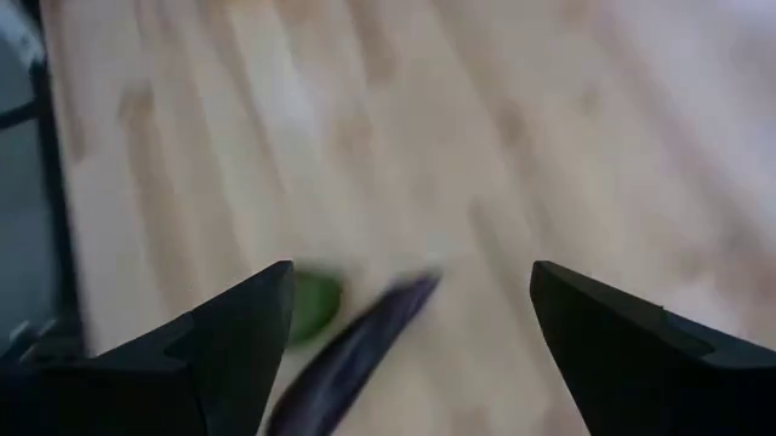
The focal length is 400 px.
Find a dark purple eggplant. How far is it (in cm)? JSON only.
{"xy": [319, 397], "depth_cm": 25.0}
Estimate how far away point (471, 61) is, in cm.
33.7
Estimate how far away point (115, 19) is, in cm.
39.6
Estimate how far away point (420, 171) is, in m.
0.318
